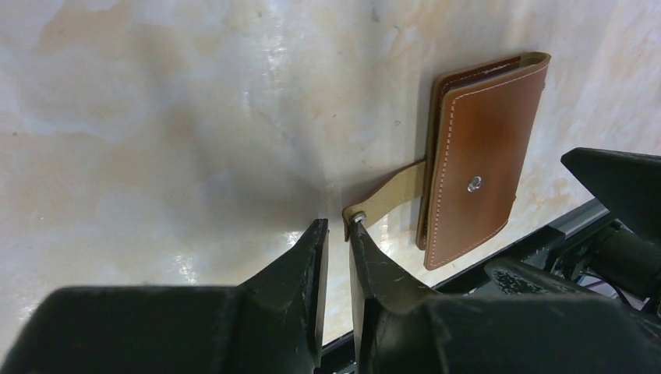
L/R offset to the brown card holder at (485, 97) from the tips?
6.4 cm right, more or less.
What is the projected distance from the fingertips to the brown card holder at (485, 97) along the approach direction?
I'd say 4.1 cm.
